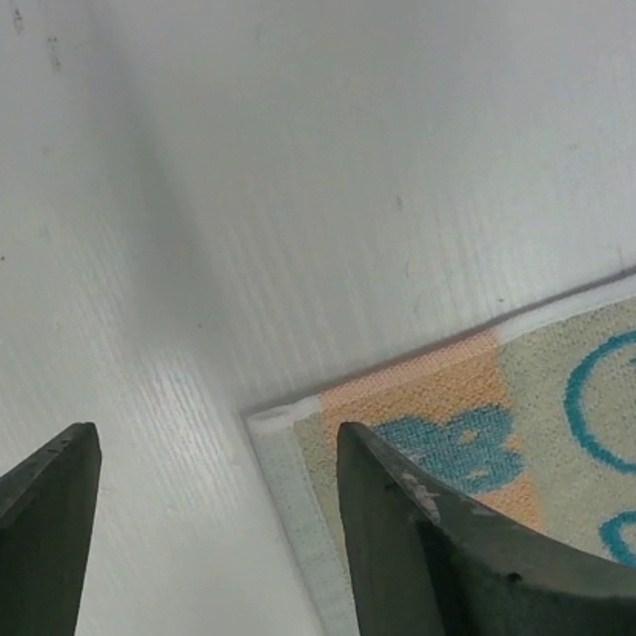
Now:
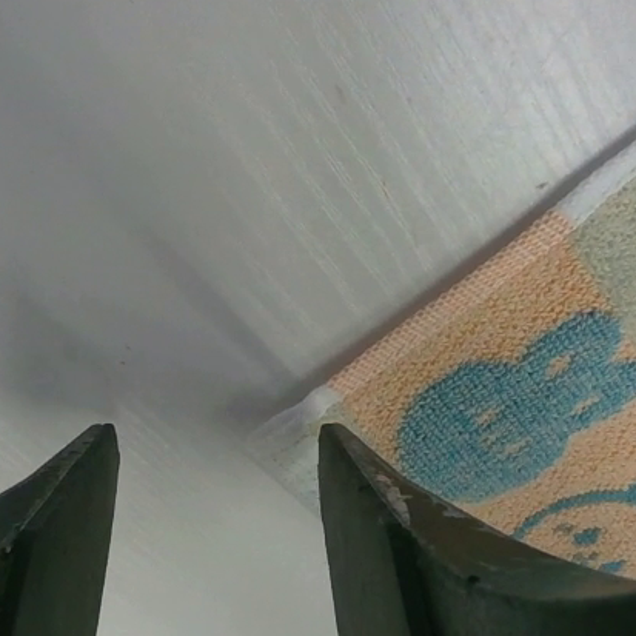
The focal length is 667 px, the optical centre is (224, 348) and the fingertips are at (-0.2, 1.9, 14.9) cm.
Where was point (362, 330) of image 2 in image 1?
[350, 368]
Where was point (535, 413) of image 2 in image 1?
[444, 467]
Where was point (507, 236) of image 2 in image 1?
[459, 336]
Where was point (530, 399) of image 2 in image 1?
[444, 455]
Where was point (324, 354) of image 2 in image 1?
[317, 377]
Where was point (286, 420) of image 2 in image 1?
[278, 414]
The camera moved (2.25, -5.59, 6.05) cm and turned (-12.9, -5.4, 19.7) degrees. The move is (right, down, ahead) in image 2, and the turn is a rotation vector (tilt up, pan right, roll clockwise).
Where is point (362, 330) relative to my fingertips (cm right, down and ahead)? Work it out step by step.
In image 1: (350, 368)
Lens distortion: small
With the camera's turn undone = (350, 368) rotated by (12.9, 5.4, -19.7) degrees = (393, 160)
Disparity in y = 160 - 330 = -170 px
Pixels from centre = 160 - 348 = -188 px
Depth = (focal length * move down - pixels from centre * move ahead) / disparity = (667 * (-5.59) - (-188) * 6.05) / (-170) = (-3728.53 - (-1137.4)) / (-170) = -2591.13 / (-170) = 15.2 cm
Right of the camera = (x - centre x) * depth / focal length = (362 - 224) * 15.2 / 667 = 3.1 cm
Down from the camera = (y - centre y) * depth / focal length = (330 - 348) * 15.2 / 667 = -0.4 cm
From the fingertips = (right, down, depth) - fingertips = (3.1, -0.4, 15.2) - (-0.2, 1.9, 14.9) = (3.3, -2.3, 0.3) cm
If I closed now, would that point be between the fingertips? no
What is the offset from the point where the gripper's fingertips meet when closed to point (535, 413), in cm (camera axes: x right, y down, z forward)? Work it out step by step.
In image 1: (444, 467)
Lens distortion: small
With the camera's turn undone = (444, 467) rotated by (12.9, 5.4, -19.7) degrees = (517, 225)
Disparity in y = 225 - 413 = -188 px
Pixels from centre = 225 - 348 = -123 px
Depth = (focal length * move down - pixels from centre * move ahead) / disparity = (667 * (-5.59) - (-123) * 6.05) / (-188) = (-3728.53 - (-744.15)) / (-188) = -2984.38 / (-188) = 15.9 cm
Right of the camera = (x - centre x) * depth / focal length = (535 - 224) * 15.9 / 667 = 7.4 cm
Down from the camera = (y - centre y) * depth / focal length = (413 - 348) * 15.9 / 667 = 1.5 cm
From the fingertips = (right, down, depth) - fingertips = (7.4, 1.5, 15.9) - (-0.2, 1.9, 14.9) = (7.6, -0.4, 1.0) cm
If I closed now, would that point be between the fingertips? no
